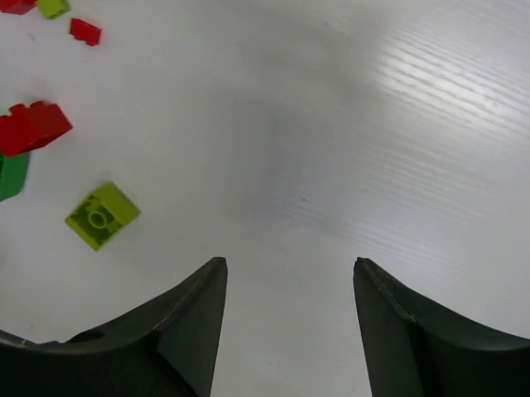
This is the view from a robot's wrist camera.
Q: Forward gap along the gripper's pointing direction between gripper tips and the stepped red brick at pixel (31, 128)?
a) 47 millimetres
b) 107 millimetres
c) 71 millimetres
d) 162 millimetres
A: b)
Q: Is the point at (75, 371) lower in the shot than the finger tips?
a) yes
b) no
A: a)
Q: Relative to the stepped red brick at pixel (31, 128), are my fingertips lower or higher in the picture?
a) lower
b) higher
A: a)
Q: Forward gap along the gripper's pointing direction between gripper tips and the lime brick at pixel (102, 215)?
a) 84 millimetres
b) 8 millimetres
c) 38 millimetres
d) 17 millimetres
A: a)
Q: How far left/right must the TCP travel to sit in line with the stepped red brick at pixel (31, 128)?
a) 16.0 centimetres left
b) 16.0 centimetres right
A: a)
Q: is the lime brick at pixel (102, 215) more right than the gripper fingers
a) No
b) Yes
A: a)
